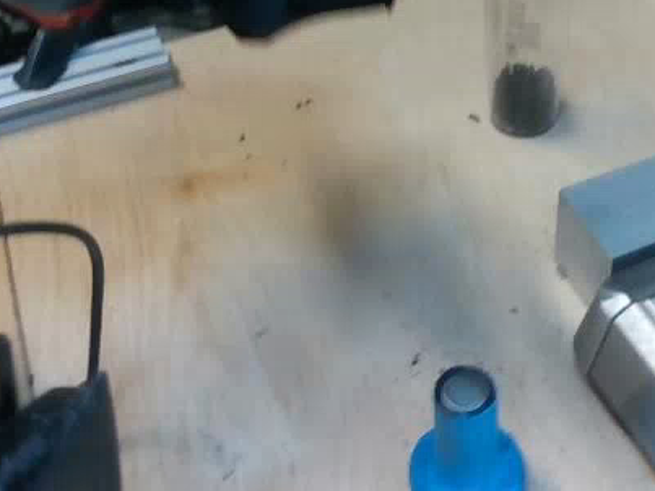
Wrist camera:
Q1. Can you tell how far the surface at (345,246) is from the camera, in inches? Round it. Leave out the unit.
A1. 21

Q2. Distance from camera to the surface at (350,348): does it exceed 50 in? (Y/N)
A2. N

Q3. How far does the camera sit from the surface at (571,478), in inches? Round it. Leave out the unit.
A3. 17

Q4. quick q: the surface at (369,165) farther from cam than the surface at (332,433)? (Y/N)
A4. Y

Q5. How much distance separates the camera from the surface at (621,156), in inches? Round it. Leave out the unit.
A5. 22

Q6. Give the depth of the surface at (364,469) relative to the camera. (in inches) Round it. Leave out the unit.
A6. 17

